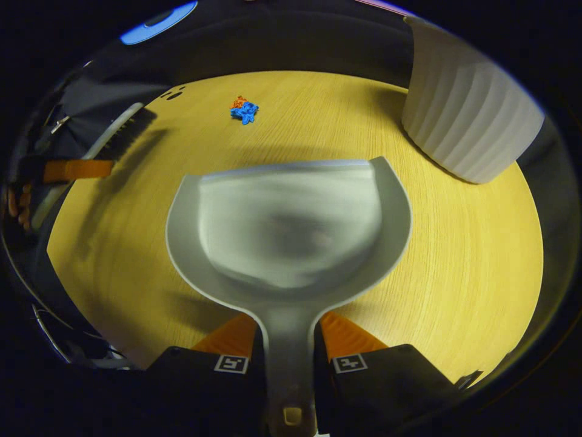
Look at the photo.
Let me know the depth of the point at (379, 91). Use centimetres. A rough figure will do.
29 cm

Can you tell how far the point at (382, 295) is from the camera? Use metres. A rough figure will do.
0.14 m

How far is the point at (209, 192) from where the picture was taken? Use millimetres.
187 mm

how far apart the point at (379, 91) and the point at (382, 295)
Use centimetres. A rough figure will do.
42 cm

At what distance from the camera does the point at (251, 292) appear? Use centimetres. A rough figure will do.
15 cm

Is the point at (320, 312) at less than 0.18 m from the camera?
Yes

